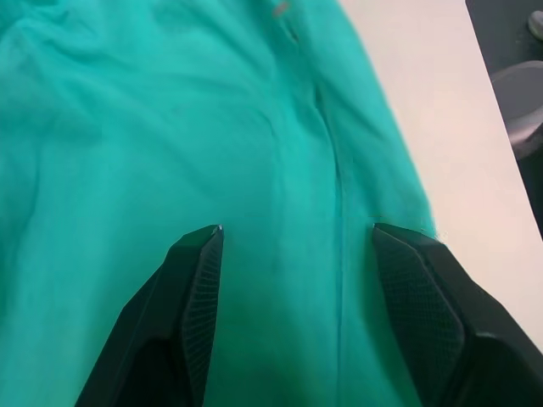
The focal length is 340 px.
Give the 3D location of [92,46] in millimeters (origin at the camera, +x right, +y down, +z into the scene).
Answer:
(-73, -66, 135)

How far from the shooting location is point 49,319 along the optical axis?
0.101 m

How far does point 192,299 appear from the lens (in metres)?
0.067

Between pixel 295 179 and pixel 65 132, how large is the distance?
0.286 ft

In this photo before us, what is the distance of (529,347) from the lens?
0.057 meters

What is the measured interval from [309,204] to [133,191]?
0.061m

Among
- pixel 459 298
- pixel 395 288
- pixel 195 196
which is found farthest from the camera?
pixel 195 196

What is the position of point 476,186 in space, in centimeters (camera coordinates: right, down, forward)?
(6.3, -0.6, 10.2)

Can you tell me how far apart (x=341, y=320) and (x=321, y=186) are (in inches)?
1.59

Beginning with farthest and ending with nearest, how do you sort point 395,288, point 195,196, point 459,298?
point 195,196
point 395,288
point 459,298

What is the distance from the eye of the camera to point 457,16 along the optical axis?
0.136 metres

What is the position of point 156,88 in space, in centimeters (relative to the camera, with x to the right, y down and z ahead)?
(-4.5, -4.7, 13.0)

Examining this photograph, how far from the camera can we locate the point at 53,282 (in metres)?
0.105

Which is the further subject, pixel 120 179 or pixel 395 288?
pixel 120 179

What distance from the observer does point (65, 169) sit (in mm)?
119

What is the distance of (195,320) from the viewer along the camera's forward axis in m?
0.069

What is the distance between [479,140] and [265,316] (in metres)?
0.090

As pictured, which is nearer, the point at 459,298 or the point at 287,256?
the point at 459,298

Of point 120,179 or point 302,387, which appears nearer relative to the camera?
point 302,387

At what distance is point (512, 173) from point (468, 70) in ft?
0.144

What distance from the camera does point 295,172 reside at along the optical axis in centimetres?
10.9

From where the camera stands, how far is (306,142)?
0.369 ft

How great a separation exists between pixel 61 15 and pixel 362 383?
180 millimetres
